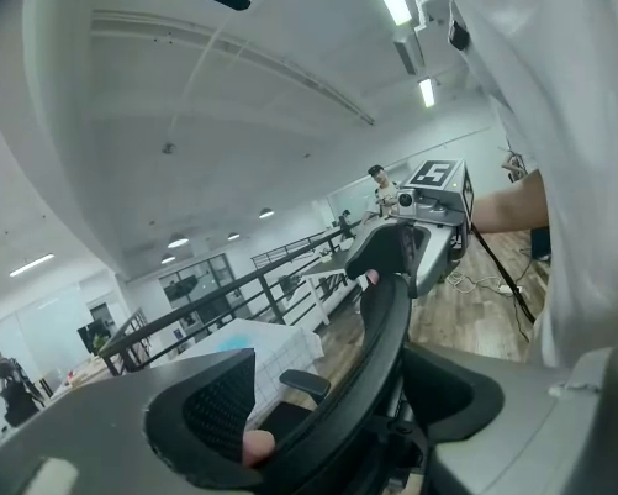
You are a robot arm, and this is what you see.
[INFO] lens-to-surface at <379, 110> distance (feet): 11.7
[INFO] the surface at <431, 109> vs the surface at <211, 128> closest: surface at <211, 128>
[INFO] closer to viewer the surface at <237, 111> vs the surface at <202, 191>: surface at <237, 111>
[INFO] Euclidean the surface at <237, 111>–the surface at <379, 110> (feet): 10.2
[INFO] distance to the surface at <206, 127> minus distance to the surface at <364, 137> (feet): -6.2
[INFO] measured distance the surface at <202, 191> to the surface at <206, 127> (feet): 7.1
